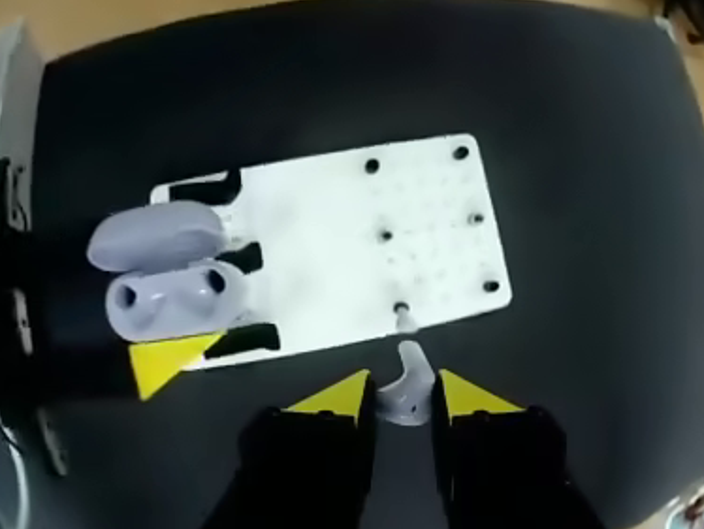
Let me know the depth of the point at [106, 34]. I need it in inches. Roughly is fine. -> Roughly 43in from the viewpoint.
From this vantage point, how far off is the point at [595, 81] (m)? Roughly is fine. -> That's 0.36m.
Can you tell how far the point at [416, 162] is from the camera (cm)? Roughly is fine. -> The depth is 33cm.
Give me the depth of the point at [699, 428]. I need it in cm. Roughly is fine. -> Roughly 34cm from the viewpoint.
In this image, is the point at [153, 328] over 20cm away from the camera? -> no
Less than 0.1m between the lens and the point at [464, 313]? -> no
